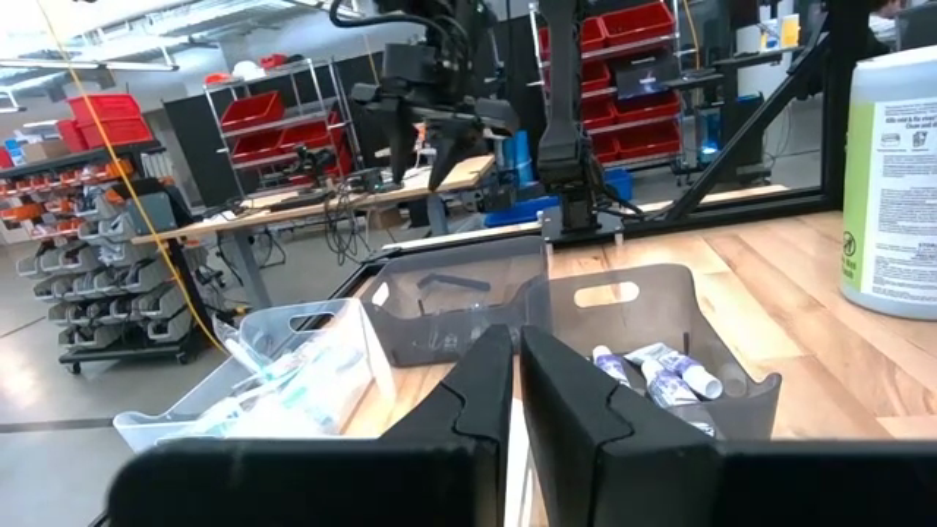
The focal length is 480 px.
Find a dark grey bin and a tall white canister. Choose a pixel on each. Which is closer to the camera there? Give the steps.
Dark grey bin: at (646, 321), depth ≈ 43.2 cm
Tall white canister: at (889, 210), depth ≈ 38.6 cm
Depths: 38.6 < 43.2
Closer to the camera: tall white canister
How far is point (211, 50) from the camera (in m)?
4.84
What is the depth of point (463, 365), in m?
0.08
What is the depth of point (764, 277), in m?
0.53
